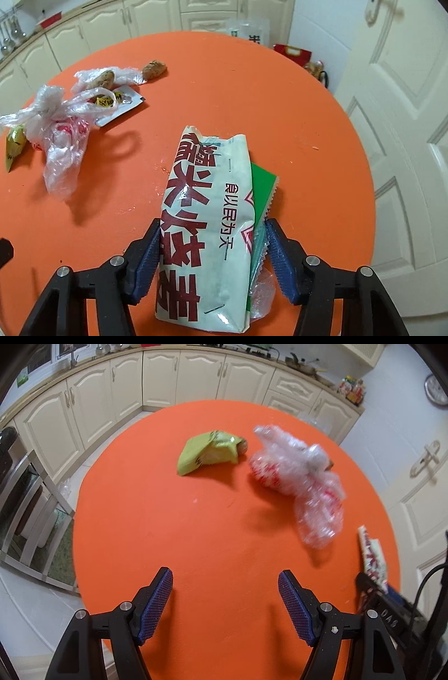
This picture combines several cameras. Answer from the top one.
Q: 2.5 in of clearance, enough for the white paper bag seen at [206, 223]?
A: Yes
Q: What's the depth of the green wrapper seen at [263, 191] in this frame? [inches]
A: 4.5 in
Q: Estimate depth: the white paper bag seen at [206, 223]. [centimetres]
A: 10.0 cm
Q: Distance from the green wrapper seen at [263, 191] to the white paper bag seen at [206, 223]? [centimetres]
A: 4.0 cm
